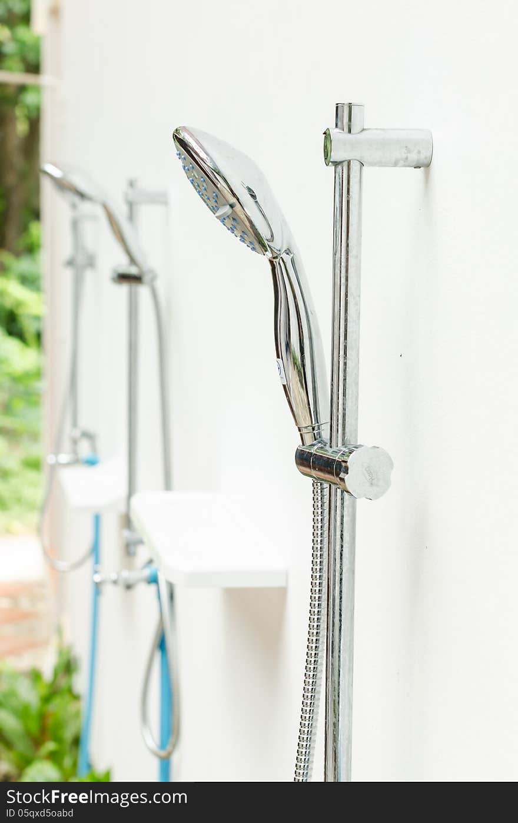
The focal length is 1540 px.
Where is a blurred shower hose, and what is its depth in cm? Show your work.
Position in the image: (55, 452)
Endpoints: (55, 568), (82, 272)
Size in pixels = sqrt((82 - 55)^2 + (568 - 272)^2) = 297 px
True size ≈ 50.4 cm
Distance from the camera = focal length * true size / size in pixels = 1540 * 50.4 / 297 = 261.3 cm
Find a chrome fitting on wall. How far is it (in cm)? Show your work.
Position in the image: (379, 147)
Endpoints: (324, 146), (432, 148)
Size in pixels = sqrt((432 - 324)^2 + (148 - 146)^2) = 108 px
True size ≈ 7.7 cm
Distance from the camera = focal length * true size / size in pixels = 1540 * 7.7 / 108 = 109.8 cm
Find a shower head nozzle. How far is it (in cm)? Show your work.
Position in the image: (276, 244)
Endpoints: (200, 130), (324, 434)
Size in pixels = sqrt((324 - 200)^2 + (434 - 130)^2) = 328 px
True size ≈ 24.6 cm
Distance from the camera = focal length * true size / size in pixels = 1540 * 24.6 / 328 = 115.5 cm
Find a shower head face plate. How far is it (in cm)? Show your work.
Position in the image: (232, 190)
Endpoints: (179, 128), (282, 251)
Size in pixels = sqrt((282 - 179)^2 + (251 - 128)^2) = 160 px
True size ≈ 11.9 cm
Distance from the camera = focal length * true size / size in pixels = 1540 * 11.9 / 160 = 114.5 cm
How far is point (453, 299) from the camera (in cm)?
108.5
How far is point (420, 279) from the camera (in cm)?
112.7
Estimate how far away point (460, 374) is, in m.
1.08
